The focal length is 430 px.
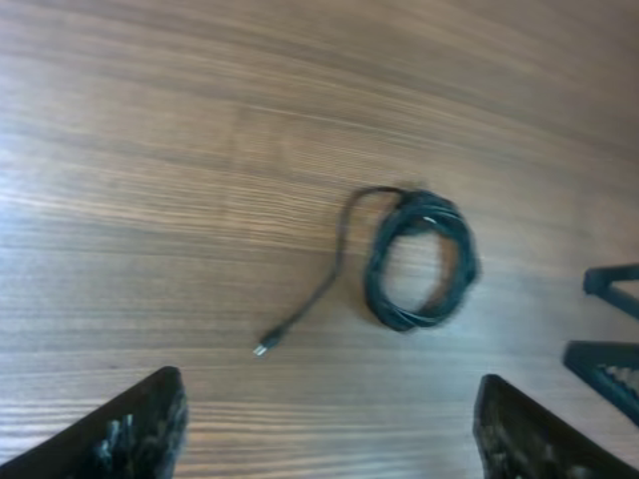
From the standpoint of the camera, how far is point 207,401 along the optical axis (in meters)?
0.318

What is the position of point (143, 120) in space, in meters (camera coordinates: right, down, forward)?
(-0.124, -0.084, 0.309)

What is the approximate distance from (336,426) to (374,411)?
0.119ft

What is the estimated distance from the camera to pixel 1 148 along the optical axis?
28.0 cm

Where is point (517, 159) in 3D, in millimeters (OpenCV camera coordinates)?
(200, -81, 427)

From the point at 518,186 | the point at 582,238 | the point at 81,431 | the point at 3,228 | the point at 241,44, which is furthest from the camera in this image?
the point at 582,238

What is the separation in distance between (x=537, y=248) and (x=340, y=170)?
22.8cm

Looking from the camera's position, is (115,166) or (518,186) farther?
(518,186)

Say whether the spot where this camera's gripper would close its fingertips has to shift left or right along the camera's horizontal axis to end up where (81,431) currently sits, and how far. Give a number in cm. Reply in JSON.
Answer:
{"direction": "left", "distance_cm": 3.8}

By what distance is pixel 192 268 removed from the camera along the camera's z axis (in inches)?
12.50

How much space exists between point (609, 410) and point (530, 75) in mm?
378

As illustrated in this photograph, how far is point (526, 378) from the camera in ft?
1.391

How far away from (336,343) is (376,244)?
9.0 cm

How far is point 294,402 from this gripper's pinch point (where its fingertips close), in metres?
0.265

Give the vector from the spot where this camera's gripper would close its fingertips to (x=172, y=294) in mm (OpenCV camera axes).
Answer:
(-108, 6, 217)

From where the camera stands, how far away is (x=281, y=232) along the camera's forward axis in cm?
34.1

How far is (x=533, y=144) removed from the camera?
0.435m

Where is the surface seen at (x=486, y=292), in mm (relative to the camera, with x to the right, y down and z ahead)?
(161, 51, 410)

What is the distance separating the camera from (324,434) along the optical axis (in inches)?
13.73

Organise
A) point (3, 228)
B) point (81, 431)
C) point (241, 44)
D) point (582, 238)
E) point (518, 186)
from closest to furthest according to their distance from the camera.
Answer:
point (81, 431) < point (3, 228) < point (241, 44) < point (518, 186) < point (582, 238)

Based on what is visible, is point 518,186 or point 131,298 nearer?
point 131,298

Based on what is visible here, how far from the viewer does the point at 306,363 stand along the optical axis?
0.345m

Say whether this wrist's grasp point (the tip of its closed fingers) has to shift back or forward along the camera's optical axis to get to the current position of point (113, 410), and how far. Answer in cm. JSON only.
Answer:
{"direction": "back", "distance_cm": 2.3}

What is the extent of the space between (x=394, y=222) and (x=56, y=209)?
0.817 feet

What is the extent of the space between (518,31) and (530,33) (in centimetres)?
1.6

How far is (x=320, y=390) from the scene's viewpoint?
0.349 m

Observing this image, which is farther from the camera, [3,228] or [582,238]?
[582,238]
